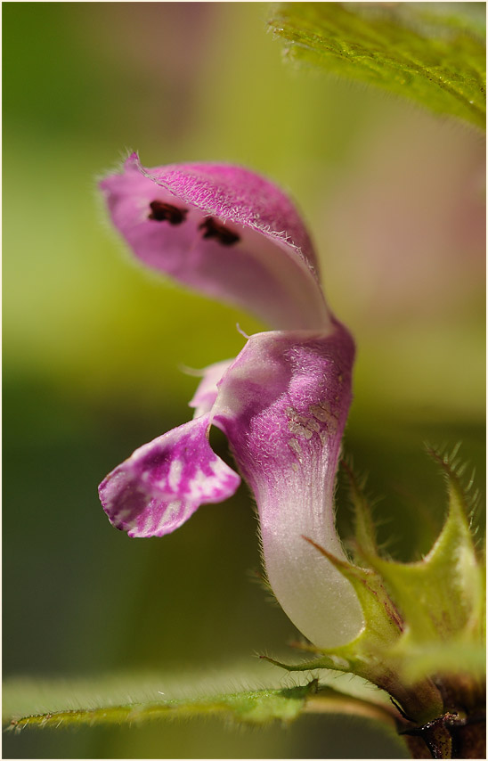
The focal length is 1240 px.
The flower tube — depth?

5.5 centimetres

How far apart are the flower tube located at column 253, row 386 and the point at column 311, row 34 in real space, point to point?

1.5 centimetres

i need the depth for the point at column 323, row 515

5.5 centimetres

